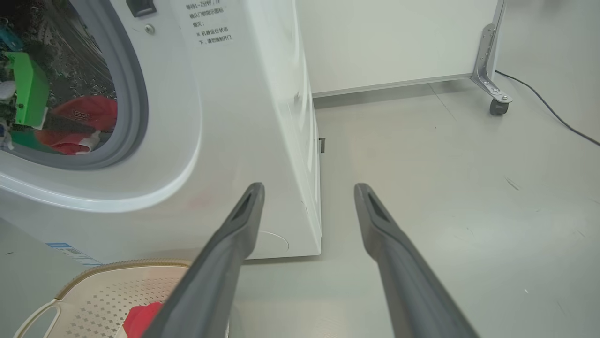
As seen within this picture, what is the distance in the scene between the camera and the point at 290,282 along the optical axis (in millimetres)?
419

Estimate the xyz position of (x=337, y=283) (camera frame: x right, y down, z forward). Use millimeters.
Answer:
(67, 202, 404)

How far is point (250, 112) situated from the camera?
0.218 meters

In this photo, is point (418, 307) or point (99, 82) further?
point (99, 82)

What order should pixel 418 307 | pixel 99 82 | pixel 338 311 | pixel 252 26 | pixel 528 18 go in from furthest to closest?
pixel 528 18 > pixel 99 82 > pixel 338 311 > pixel 252 26 > pixel 418 307

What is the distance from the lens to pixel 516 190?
1.549 feet

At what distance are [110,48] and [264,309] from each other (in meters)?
0.415

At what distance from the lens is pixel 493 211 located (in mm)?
451

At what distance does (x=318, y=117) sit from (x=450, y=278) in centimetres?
60.3

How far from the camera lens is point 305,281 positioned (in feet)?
1.363

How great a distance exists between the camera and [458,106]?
2.382ft

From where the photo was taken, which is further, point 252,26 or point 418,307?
point 252,26

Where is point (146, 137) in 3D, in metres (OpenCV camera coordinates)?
(-0.177, -0.036, 0.264)

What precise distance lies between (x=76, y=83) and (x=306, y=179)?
0.523 meters

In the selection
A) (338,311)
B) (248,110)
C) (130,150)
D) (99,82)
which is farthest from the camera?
(99,82)

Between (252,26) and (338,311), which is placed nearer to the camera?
(252,26)

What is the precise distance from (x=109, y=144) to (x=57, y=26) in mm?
409

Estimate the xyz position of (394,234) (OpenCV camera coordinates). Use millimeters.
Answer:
(31, 21, 74)

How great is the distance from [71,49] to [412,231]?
803mm

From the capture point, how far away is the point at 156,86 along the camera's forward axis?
220mm

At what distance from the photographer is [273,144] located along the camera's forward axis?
244 mm

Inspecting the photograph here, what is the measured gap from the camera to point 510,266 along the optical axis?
1.225 feet

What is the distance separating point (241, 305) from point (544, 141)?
0.802m
